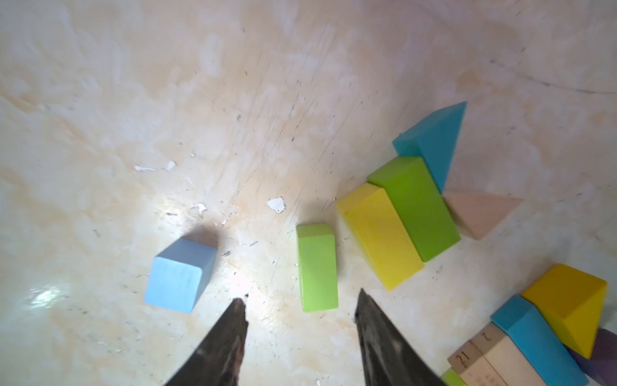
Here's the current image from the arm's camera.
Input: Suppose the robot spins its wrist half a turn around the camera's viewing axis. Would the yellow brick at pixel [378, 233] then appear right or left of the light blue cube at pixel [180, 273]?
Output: Left.
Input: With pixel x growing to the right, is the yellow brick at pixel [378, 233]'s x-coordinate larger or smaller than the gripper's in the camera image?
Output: Larger.
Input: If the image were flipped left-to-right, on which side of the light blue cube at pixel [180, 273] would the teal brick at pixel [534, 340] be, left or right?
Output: Left.
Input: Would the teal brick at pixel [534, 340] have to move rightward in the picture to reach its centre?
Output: No.
